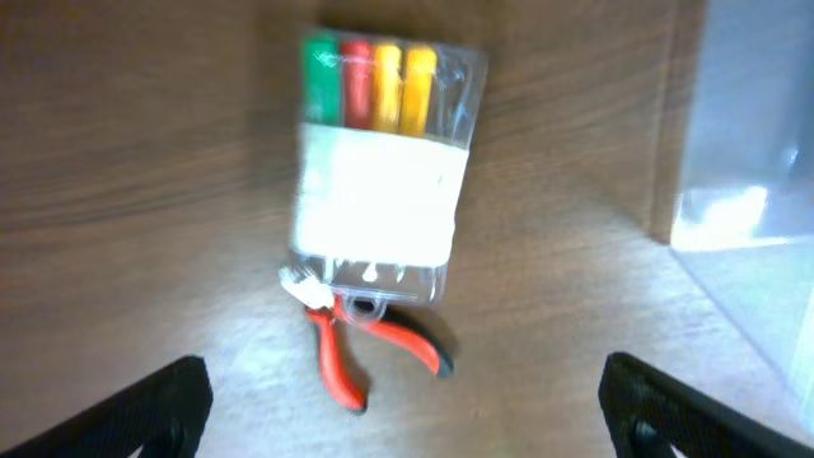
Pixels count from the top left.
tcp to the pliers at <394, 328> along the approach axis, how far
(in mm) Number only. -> 105
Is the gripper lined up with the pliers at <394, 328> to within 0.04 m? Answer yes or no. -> no
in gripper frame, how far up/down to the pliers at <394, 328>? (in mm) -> down: 72
